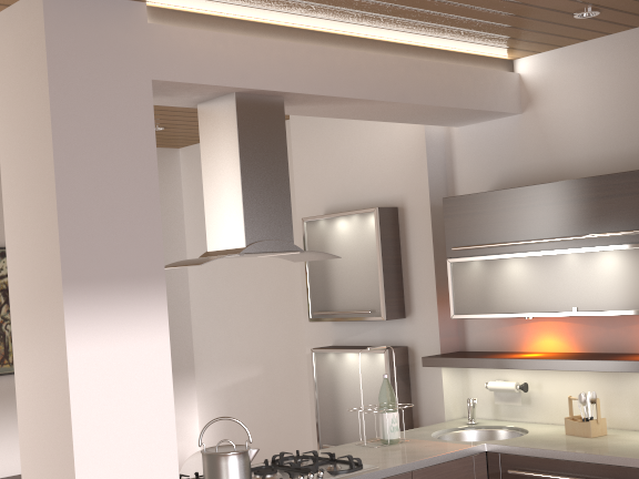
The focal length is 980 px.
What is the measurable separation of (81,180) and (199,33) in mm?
753

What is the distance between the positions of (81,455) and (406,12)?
2.07 meters

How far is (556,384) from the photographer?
4.79 m

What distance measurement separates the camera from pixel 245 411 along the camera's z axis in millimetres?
6586

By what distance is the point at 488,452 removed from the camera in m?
4.39

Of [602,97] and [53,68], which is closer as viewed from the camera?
[53,68]

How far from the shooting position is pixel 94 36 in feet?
10.8

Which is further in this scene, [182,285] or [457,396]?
[182,285]

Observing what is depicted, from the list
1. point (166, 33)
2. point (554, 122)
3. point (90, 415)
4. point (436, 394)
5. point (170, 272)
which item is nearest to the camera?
point (90, 415)

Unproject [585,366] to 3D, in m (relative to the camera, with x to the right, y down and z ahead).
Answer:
(1.16, 0.55, 4.33)

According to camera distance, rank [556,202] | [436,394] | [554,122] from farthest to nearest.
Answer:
[436,394], [554,122], [556,202]

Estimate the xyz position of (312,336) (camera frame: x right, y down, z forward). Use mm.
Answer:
(-44, 579, 5850)

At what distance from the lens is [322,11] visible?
3.76 m

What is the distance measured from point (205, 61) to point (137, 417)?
1311mm

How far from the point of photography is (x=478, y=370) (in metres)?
5.13

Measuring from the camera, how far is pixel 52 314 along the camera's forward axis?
10.5 feet

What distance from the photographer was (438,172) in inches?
205

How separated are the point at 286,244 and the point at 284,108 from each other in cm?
55

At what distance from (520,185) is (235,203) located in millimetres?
1729

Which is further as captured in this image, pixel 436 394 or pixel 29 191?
pixel 436 394

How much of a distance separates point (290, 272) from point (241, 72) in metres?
2.63

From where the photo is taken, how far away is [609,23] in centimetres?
434

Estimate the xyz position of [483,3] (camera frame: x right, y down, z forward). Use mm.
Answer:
(625, -902, 3840)
